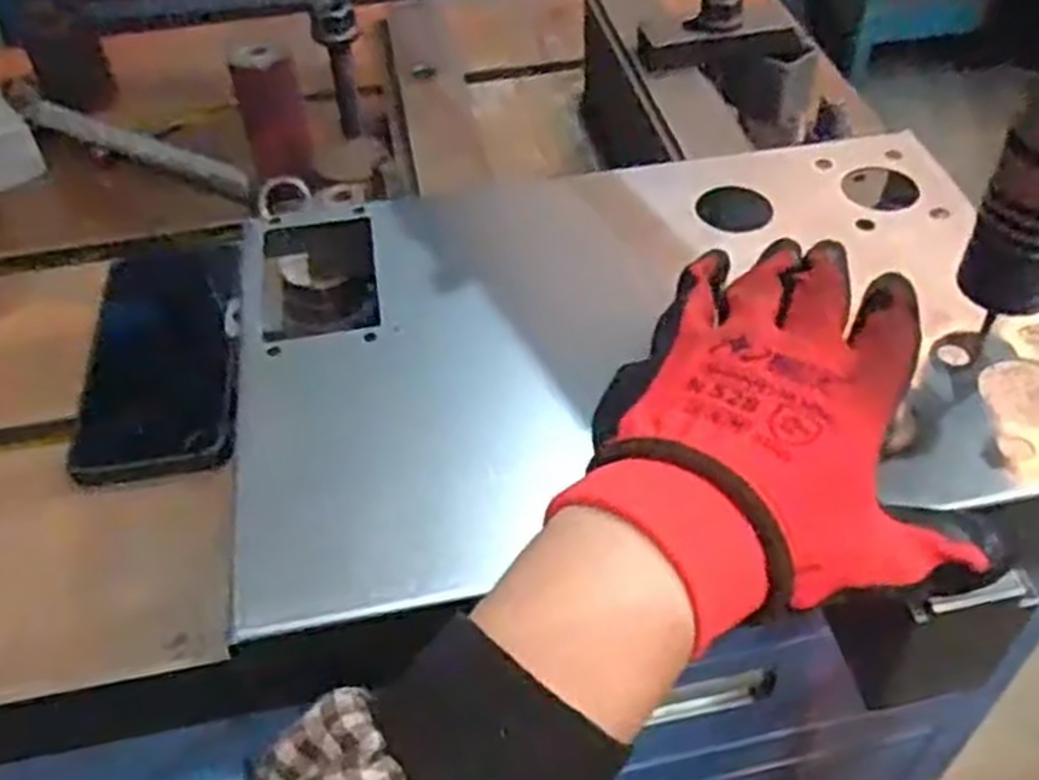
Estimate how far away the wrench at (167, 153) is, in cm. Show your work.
Edges: (1, 88), (305, 198)
True size across the view ≈ 22.2 cm
Size in pixels = √((305 - 1)² + (198 - 88)²) = 323 px
Focal length ≈ 950 px
Distance = focal length × true size / size in pixels = 950 × 22.2 / 323 = 65.3 cm
